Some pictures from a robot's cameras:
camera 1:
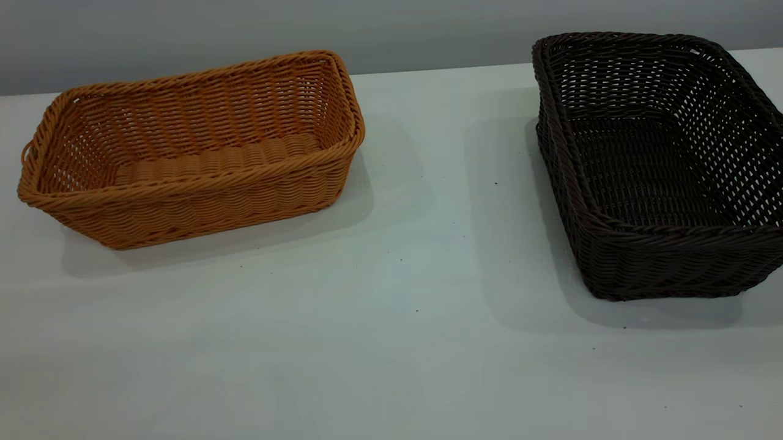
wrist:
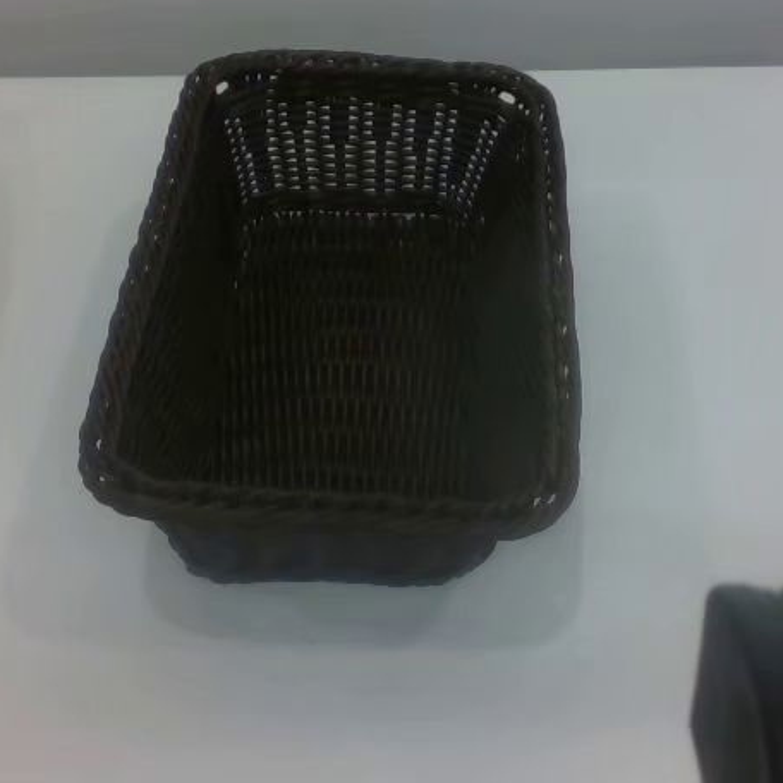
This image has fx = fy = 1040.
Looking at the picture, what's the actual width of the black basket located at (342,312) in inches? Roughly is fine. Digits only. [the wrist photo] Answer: 8
